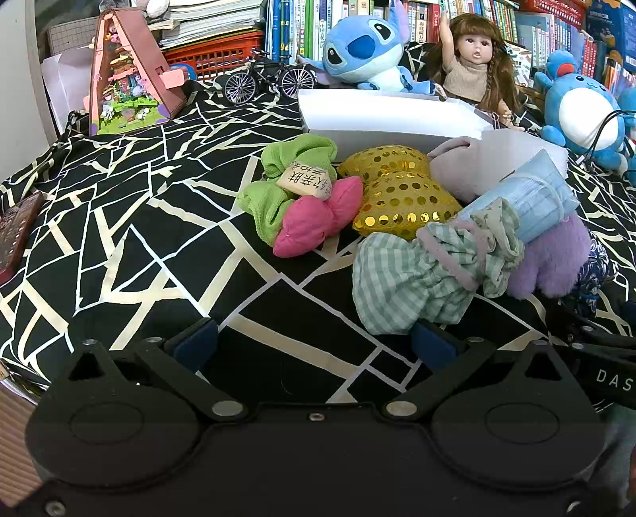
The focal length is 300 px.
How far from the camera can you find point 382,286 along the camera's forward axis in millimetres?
136

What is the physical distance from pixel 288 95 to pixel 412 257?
49.5cm

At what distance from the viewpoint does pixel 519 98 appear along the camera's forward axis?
486 mm

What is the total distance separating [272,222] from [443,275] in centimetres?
10.2

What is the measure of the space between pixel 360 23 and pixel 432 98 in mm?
184

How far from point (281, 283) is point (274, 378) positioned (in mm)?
61

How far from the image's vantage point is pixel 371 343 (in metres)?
0.149

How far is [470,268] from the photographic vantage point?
0.133 m

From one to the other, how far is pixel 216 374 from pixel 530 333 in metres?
0.187

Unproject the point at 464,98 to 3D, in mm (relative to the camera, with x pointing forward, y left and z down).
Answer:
(466, -285, -294)

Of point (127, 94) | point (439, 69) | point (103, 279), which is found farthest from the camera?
point (439, 69)

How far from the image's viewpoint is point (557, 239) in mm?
139

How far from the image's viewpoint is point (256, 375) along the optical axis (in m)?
0.135

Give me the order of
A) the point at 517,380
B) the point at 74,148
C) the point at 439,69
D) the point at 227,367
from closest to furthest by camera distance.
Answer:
the point at 517,380
the point at 227,367
the point at 74,148
the point at 439,69

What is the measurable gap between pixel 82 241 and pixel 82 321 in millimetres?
97

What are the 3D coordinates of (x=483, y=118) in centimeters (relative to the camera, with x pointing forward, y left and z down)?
(40.1, -27.8, -22.0)

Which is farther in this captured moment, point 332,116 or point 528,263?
point 332,116

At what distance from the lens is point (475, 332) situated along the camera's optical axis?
152 mm

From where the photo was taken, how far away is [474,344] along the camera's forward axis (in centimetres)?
8.3

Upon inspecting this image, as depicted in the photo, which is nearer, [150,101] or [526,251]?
[526,251]

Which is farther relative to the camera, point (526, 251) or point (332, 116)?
point (332, 116)

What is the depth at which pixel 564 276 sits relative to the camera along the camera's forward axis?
0.457ft

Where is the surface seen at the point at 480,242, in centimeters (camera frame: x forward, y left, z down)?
(13.1, -8.1, -0.4)
